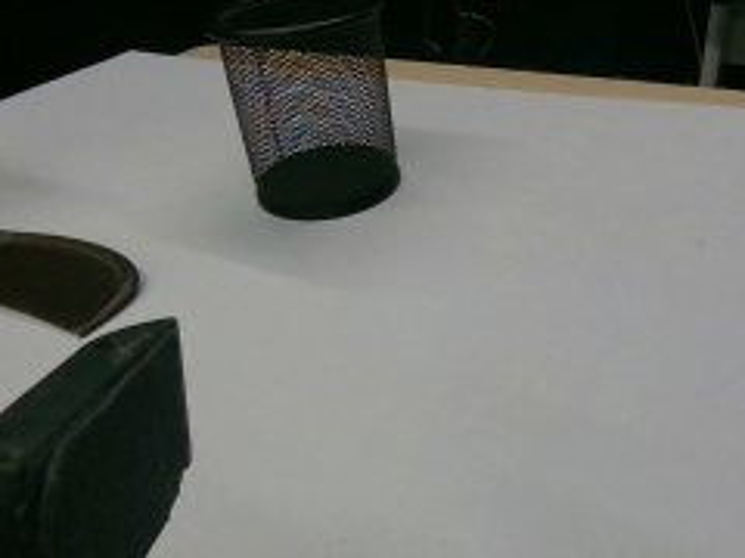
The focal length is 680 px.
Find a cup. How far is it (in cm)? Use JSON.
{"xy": [296, 38], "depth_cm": 30.1}
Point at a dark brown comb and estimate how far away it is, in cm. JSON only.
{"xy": [63, 280], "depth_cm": 32.6}
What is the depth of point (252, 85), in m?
0.320
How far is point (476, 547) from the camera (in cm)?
19.5
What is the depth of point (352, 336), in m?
0.279
